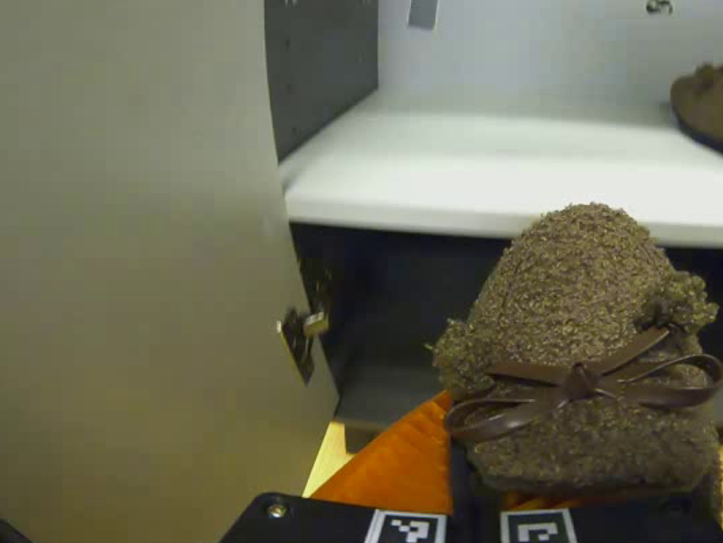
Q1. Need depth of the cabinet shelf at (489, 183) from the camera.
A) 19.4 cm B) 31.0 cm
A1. A) 19.4 cm

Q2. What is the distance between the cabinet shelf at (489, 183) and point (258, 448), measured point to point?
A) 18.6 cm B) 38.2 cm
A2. A) 18.6 cm

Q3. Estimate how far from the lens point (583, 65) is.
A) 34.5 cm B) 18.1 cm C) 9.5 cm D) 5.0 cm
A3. A) 34.5 cm

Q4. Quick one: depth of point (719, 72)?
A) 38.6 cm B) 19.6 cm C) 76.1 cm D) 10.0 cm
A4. B) 19.6 cm

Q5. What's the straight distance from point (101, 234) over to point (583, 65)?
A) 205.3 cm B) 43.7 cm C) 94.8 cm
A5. B) 43.7 cm

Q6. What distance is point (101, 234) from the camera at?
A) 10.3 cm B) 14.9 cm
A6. A) 10.3 cm

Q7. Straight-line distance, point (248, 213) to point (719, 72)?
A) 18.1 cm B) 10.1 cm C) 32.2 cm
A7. C) 32.2 cm

